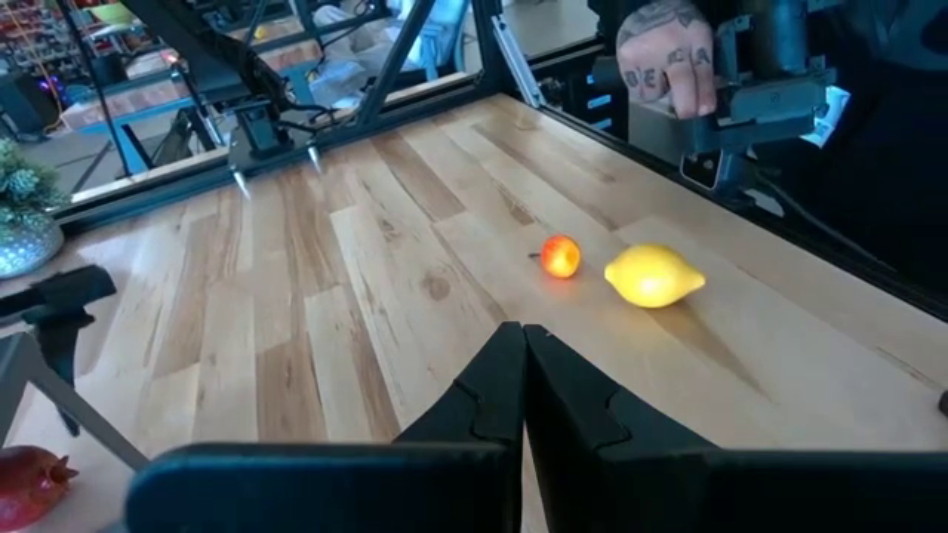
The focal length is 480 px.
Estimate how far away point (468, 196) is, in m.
0.521
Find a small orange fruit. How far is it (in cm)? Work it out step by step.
Location: (560, 256)
Endpoints: (554, 276), (567, 237)
Apparent span = sqrt((567 - 554)^2 + (276 - 237)^2) = 41 px
Actual span: about 3.2 cm
Depth = focal length * actual span / apparent span = 480 * 3.2 / 41 = 37.5 cm
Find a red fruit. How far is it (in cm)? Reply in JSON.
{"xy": [37, 474], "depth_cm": 28.6}
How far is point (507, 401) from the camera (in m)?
0.069
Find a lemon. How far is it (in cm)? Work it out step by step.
Location: (649, 273)
Endpoints: (627, 250), (676, 299)
Apparent span = sqrt((676 - 627)^2 + (299 - 250)^2) = 69 px
Actual span: about 4.6 cm
Depth = focal length * actual span / apparent span = 480 * 4.6 / 69 = 32.0 cm
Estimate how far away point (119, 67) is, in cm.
167.9
